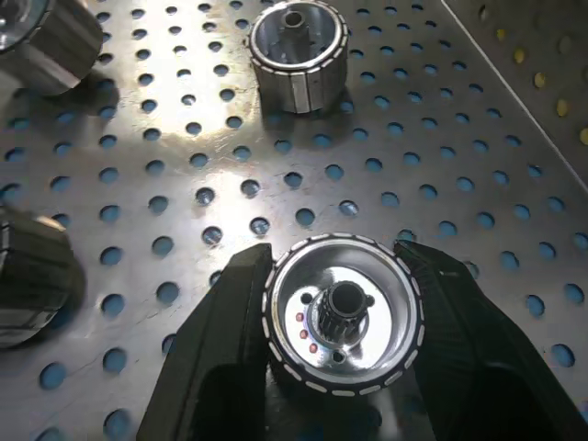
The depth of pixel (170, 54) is 6 in.
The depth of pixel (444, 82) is 6 in.
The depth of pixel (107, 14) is 6 in.
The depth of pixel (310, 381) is 3 in.
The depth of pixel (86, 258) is 4 in.
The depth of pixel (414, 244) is 4 in.
